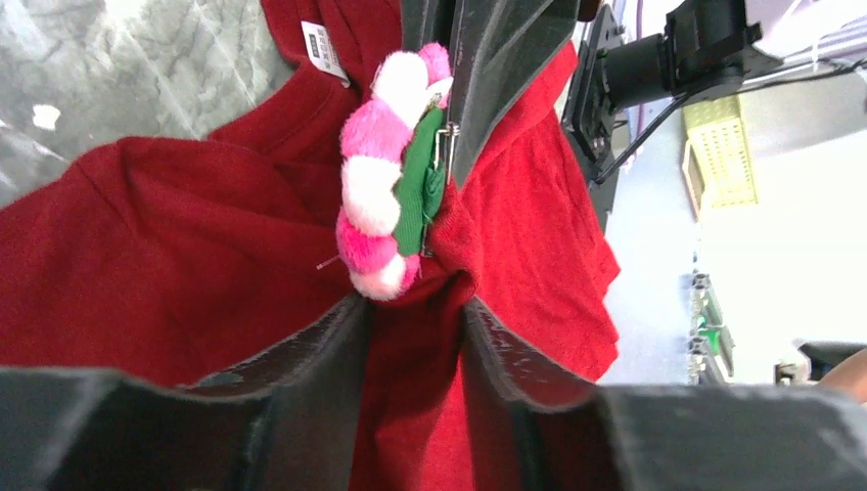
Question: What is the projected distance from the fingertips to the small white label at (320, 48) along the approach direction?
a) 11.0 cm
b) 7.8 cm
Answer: a) 11.0 cm

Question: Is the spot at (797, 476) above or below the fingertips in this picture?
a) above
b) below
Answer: b) below

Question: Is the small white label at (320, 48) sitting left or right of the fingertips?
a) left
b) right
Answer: a) left

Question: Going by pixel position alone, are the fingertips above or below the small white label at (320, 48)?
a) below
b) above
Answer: a) below

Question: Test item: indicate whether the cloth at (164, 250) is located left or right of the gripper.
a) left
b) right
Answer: a) left

